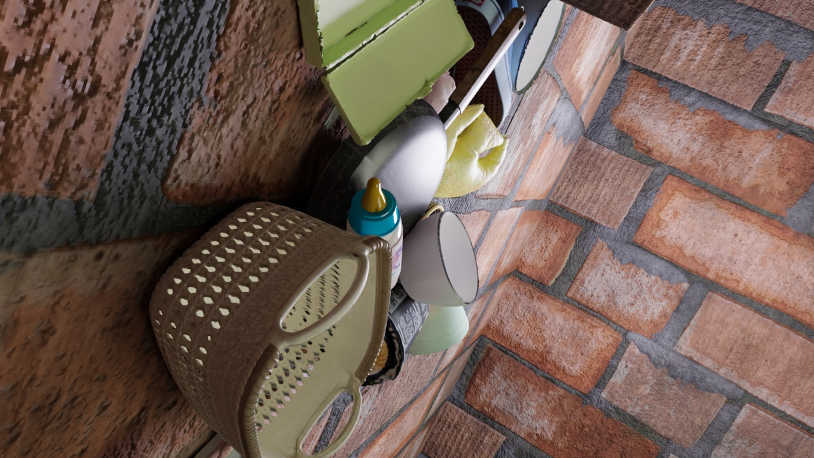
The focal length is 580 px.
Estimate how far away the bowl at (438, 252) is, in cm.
69.6
